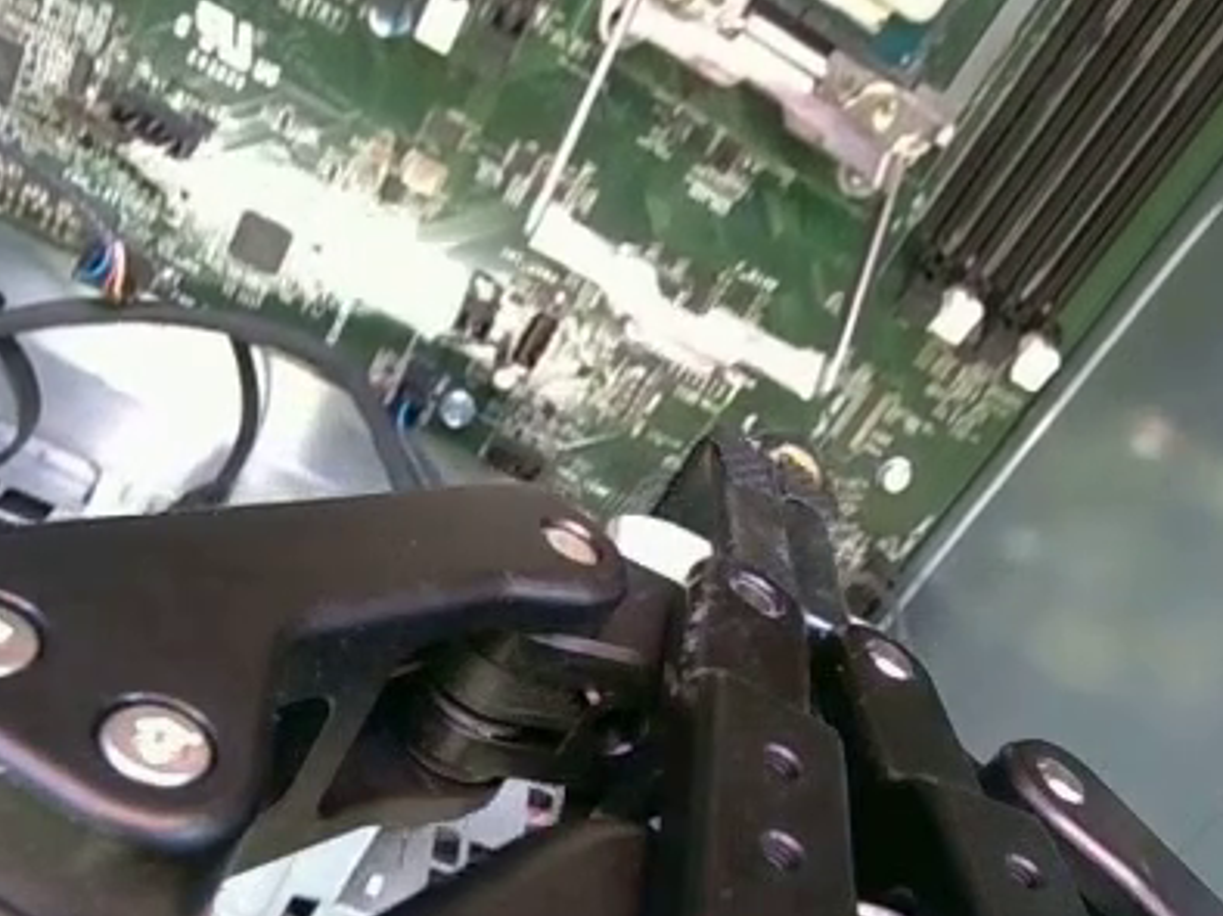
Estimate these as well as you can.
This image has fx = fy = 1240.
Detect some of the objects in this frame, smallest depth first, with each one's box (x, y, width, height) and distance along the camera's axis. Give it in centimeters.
1. black plastic connector: [99, 87, 115, 71], 23.8 cm
2. black cable: [174, 335, 90, 174], 28.2 cm

